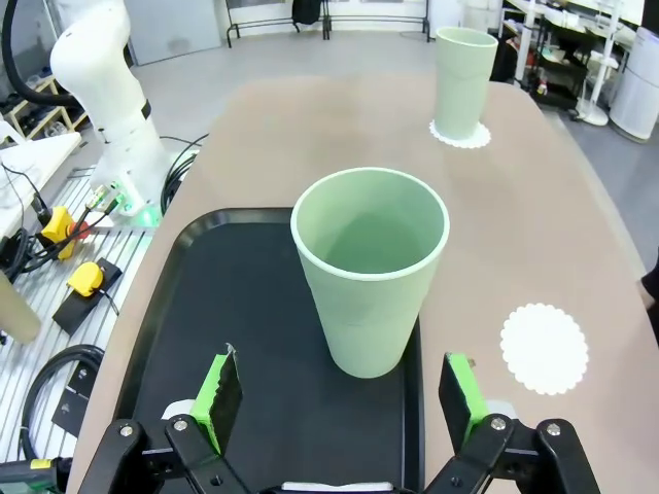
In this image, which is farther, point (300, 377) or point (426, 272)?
point (300, 377)

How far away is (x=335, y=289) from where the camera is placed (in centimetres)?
19.1

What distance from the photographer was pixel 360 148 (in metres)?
0.52

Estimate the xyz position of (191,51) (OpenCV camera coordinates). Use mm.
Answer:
(-1522, -2185, 3363)

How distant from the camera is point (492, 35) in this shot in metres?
2.55

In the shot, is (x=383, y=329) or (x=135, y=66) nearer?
(x=383, y=329)

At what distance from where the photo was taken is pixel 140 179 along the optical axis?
62.7 cm

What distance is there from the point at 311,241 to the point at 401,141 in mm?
352

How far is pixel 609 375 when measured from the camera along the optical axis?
0.922ft

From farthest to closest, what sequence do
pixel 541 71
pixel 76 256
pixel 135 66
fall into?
pixel 135 66 > pixel 541 71 > pixel 76 256

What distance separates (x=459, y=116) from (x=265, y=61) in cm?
298.6

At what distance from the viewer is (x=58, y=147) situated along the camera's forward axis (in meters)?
0.79

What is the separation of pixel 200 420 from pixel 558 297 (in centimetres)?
36.8

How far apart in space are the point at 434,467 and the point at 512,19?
331.7 centimetres

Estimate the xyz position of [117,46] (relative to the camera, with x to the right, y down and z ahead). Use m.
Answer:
(-0.349, -0.340, 0.464)

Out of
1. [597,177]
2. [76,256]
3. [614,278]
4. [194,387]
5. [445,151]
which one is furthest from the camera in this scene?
[597,177]

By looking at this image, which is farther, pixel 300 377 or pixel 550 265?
pixel 550 265

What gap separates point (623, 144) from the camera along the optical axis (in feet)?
6.59

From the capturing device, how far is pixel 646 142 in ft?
6.72

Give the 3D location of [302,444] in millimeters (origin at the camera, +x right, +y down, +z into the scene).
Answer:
(-25, 147, 269)

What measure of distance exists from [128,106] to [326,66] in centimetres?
257.1

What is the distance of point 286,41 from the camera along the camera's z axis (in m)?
3.27

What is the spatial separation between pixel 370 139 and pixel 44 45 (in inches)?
132.66
